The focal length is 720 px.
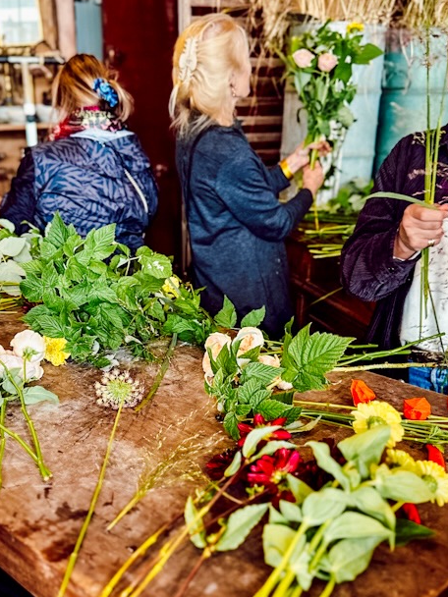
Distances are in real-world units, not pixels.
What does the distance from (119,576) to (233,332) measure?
866 millimetres

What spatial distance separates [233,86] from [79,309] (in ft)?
4.19

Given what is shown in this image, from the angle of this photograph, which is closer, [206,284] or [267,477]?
[267,477]

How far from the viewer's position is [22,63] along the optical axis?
3.85 meters

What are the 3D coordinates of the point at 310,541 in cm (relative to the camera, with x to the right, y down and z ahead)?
(10, 29, 84)

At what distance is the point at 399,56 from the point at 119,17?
1.78 m

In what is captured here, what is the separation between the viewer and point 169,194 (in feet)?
14.8

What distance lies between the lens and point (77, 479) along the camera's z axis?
1.08 metres

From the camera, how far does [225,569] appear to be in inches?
34.7

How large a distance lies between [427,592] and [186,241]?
9.66 feet

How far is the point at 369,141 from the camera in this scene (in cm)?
310

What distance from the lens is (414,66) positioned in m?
3.04

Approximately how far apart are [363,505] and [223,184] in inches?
69.0

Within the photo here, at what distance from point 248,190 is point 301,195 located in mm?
258

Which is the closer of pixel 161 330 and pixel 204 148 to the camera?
pixel 161 330

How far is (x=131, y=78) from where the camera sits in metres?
4.24

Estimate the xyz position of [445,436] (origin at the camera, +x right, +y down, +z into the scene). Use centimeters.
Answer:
(36, 23, 119)

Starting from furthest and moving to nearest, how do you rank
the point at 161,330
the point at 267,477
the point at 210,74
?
the point at 210,74 > the point at 161,330 > the point at 267,477

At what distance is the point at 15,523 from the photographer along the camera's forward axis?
98cm

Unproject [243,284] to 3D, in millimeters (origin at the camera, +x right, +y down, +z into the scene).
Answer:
(69, -50, 2640)

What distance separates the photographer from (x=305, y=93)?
277cm

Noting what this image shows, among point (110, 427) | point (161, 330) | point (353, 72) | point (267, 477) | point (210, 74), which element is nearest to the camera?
point (267, 477)
